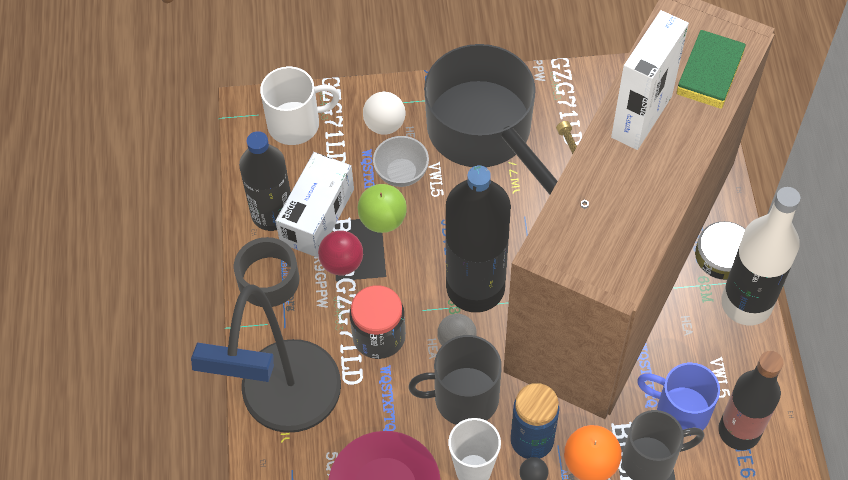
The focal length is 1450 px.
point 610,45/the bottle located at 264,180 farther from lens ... point 610,45
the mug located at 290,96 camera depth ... 7.6 ft
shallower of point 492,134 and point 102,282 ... point 492,134
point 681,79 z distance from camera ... 6.3 ft
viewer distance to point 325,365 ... 6.8 ft
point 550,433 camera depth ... 6.4 ft
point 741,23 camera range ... 6.5 ft
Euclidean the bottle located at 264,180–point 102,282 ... 2.9 ft
